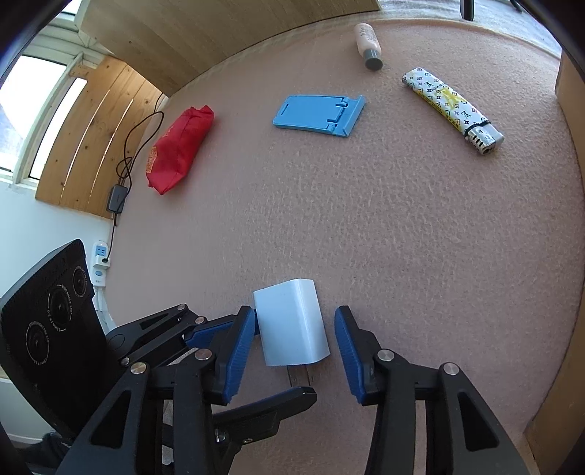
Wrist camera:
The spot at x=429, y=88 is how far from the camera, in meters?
0.098
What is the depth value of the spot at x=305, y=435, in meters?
0.121
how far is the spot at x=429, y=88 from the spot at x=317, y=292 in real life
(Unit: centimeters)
15.7
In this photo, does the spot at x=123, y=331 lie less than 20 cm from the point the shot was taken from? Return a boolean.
true
